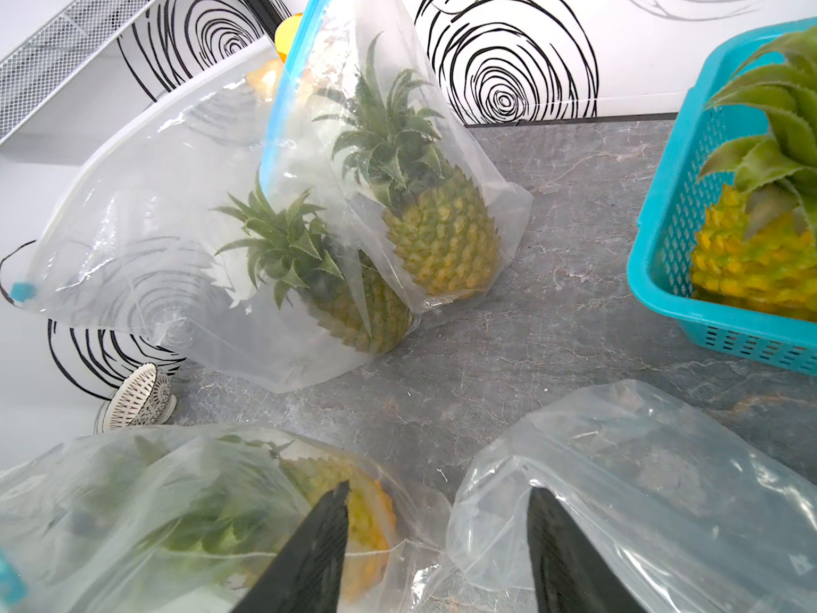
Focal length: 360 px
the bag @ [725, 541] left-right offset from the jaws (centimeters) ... right: 18.8
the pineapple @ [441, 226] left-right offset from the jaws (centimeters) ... right: 0.2
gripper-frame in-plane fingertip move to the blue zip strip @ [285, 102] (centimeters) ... left: 11.6, up: 9.3
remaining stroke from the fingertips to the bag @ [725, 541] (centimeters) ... 8.2
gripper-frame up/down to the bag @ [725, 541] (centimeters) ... down: 14.7
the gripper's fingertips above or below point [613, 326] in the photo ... below
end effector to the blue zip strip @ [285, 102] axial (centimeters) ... 23.8
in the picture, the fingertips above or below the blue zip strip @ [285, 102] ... below
